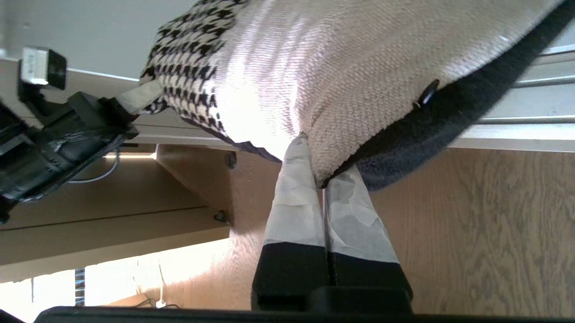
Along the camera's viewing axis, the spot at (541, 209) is 0.36 m out.
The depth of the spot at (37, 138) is 0.32 m.
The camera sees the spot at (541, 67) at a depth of 0.31 m.
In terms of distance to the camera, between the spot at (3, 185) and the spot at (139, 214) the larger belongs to the spot at (139, 214).
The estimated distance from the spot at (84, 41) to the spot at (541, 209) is 0.74 m.
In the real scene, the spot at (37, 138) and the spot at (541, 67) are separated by 0.56 m, point to point.
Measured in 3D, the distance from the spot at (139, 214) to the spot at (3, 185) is 0.56 m.
